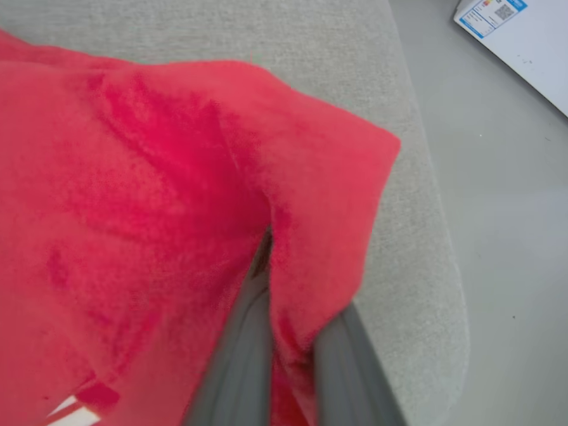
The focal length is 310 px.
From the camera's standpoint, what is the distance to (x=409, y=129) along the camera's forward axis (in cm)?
18.8

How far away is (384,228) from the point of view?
17.4cm

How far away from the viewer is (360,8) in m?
0.193

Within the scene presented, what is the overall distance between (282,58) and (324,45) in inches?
1.15

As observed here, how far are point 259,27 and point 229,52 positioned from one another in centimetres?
2.5

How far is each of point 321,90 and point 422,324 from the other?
0.470ft

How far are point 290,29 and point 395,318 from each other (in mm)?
172

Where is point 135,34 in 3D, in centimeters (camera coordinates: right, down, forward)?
(-7.3, -8.8, 15.1)

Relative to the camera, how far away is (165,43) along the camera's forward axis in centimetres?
15.5

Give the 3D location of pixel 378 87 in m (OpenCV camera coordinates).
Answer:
(0.057, -0.076, 0.186)

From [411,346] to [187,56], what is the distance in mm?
195

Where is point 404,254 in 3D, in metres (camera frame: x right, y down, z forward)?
(0.068, 0.023, 0.175)

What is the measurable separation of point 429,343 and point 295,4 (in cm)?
21.0

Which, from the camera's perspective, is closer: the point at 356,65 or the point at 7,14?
the point at 7,14

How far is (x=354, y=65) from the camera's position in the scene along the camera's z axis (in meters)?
0.184

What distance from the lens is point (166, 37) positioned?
0.509ft

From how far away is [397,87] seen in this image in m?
0.190

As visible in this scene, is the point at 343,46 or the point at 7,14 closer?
the point at 7,14

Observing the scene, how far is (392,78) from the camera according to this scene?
7.48 inches

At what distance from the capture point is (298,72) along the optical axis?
17.3 cm
